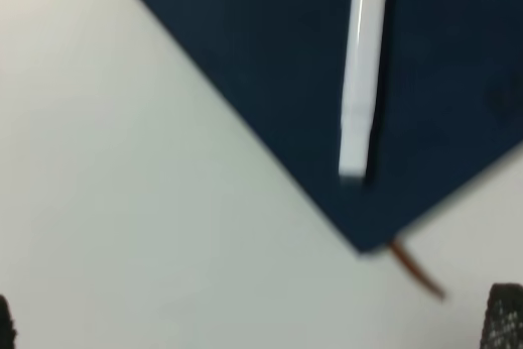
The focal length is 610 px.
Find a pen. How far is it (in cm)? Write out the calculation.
Location: (363, 67)
Edge pixels: (346, 55), (379, 58)
Size in pixels = sqrt((379 - 346)**2 + (58 - 55)**2) = 33 px
True size ~ 1.6 cm
Distance from the camera = focal length * true size / size in pixels = 610 * 1.6 / 33 = 29.6 cm
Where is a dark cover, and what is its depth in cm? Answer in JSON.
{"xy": [305, 67], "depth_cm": 31.8}
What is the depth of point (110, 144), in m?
0.349
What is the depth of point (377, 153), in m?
0.321
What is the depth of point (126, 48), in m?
0.341
